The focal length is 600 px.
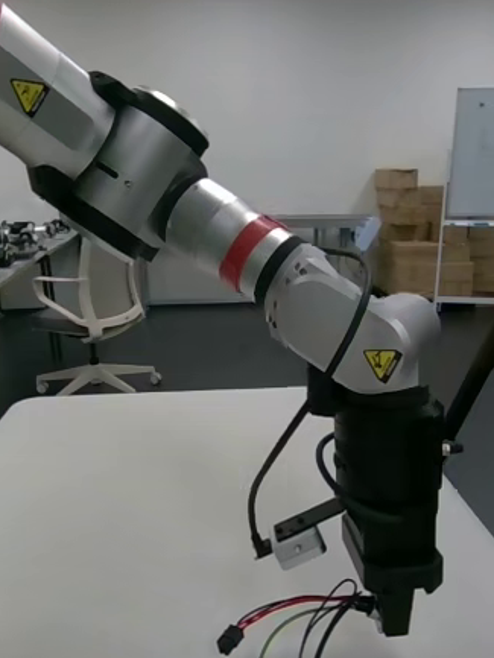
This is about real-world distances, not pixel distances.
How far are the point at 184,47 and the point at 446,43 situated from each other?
2116mm

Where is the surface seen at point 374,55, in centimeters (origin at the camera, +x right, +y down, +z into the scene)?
(103.4, -219.9, 504.9)

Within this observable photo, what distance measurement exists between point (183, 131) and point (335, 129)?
494.9cm

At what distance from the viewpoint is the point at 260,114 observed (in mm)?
5068

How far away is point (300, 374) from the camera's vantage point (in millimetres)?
3585

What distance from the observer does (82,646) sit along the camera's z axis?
53.4 cm

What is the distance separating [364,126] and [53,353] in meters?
3.152

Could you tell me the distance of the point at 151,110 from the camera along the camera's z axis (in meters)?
0.467

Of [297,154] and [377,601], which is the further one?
[297,154]

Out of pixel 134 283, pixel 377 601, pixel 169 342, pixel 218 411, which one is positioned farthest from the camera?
pixel 169 342

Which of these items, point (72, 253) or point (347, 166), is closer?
point (72, 253)

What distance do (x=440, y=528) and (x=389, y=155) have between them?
16.087 feet

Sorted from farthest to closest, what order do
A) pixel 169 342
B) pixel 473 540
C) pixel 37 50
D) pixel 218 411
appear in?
pixel 169 342
pixel 218 411
pixel 473 540
pixel 37 50

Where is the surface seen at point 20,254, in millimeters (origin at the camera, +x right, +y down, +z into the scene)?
(-1243, -403, 3350)

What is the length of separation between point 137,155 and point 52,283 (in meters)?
2.857

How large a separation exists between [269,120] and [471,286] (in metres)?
2.139

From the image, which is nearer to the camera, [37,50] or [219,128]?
[37,50]

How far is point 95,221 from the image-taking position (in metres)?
0.468

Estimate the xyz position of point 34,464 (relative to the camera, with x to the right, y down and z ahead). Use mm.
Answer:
(-332, 212, 919)

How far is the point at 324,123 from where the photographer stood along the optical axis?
511.9 cm

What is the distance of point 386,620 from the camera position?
17.83 inches

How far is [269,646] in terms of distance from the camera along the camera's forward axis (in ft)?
1.742

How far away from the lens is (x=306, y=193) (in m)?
5.210
